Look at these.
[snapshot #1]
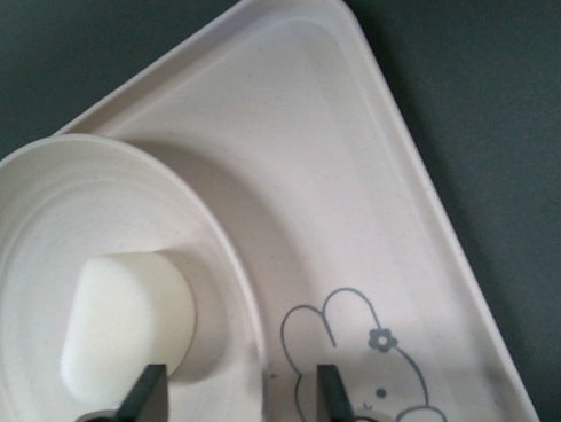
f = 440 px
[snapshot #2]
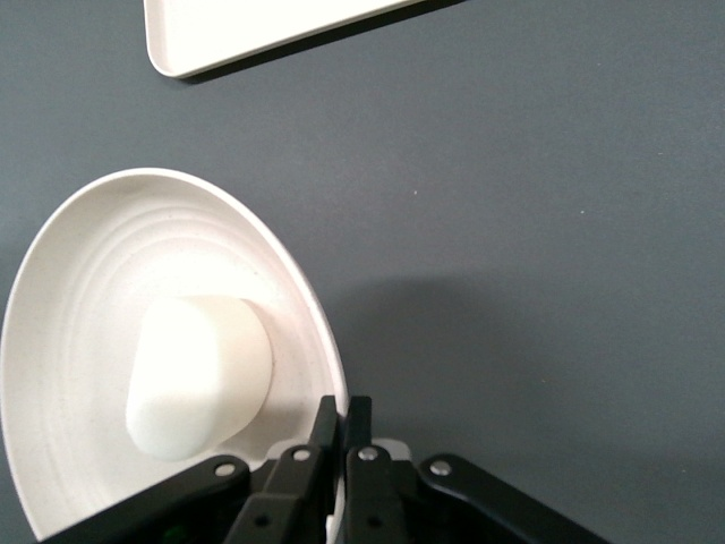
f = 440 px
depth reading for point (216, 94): 36.0 centimeters
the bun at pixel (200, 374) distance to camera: 15.1 centimeters
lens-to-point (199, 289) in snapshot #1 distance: 19.1 centimeters
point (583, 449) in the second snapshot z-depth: 26.8 centimeters
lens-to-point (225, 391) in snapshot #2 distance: 15.3 centimeters
